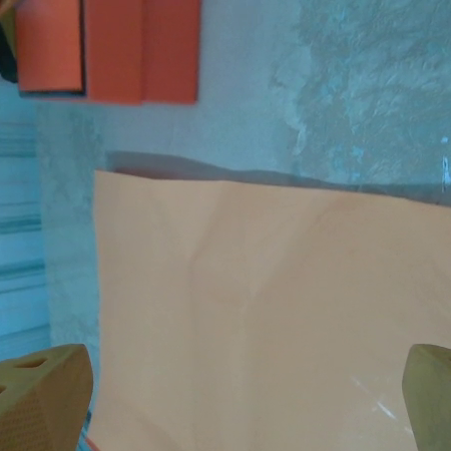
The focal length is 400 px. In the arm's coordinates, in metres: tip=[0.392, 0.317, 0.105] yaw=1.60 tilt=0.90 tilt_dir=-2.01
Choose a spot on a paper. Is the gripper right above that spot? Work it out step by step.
Paper: pixel (266, 310)
Going straight down, the gripper lands at: (422, 290)
Offset right in the image ~ -0.089 m
Offset up in the image ~ -0.030 m
Image right, in the arm's axes = (cos(yaw), sin(yaw)) = (cos(1.60), sin(1.60)) = (-0.029, 1.000)
Image up, in the arm's axes = (-sin(yaw), cos(yaw)) = (-1.000, -0.029)
Move = offset right * image right + offset up * image up = -0.089 * (-0.029, 1.000) + (-0.030) * (-1.000, -0.029) = (0.033, -0.088) m
New position = tip + move = (0.392, 0.317) + (0.033, -0.088) = (0.425, 0.229) m
Length of the move = sqrt(0.033**2 + (-0.088)**2) = 0.094 m
Lined up (within 0.02 m)? 0.094 >= 0.02, so no
